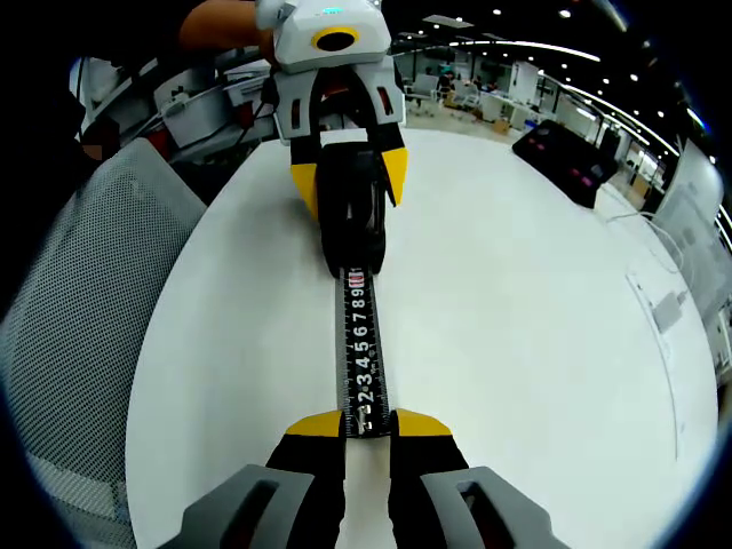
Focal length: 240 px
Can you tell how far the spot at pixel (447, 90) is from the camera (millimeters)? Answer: 2931 millimeters, roughly.
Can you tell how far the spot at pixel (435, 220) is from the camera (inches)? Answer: About 9.0 inches.
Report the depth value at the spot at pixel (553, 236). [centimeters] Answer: About 22.6 centimeters.
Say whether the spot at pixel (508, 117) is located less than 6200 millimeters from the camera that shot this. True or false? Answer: True
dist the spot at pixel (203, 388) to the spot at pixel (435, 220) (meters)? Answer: approx 0.247 meters
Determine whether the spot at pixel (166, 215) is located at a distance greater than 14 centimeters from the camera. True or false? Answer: True
